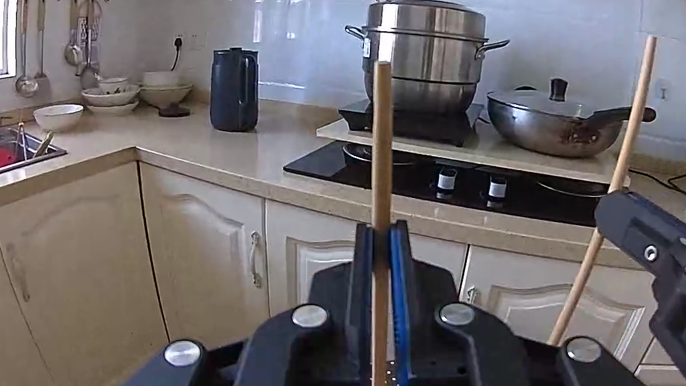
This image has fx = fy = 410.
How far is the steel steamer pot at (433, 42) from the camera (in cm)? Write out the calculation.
Physical size ≈ 28.8 cm
Edge pixels: (366, 20), (476, 87)
Size in the image = √((476 - 366)² + (87 - 20)²) = 129 px
Depth = focal length × physical size / size in the image = 410 × 28.8 / 129 = 91.5 cm
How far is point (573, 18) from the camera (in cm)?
105.4
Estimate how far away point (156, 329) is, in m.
1.01
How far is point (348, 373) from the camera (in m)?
0.07
